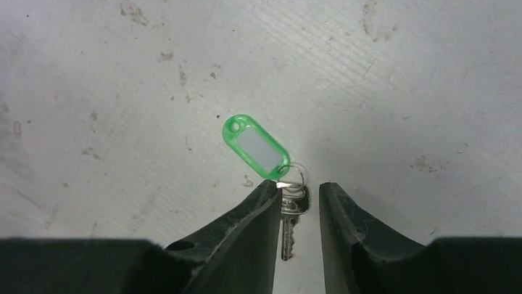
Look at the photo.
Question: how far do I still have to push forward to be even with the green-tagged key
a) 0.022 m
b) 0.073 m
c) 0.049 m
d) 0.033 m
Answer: c

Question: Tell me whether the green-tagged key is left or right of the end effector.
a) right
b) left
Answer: b

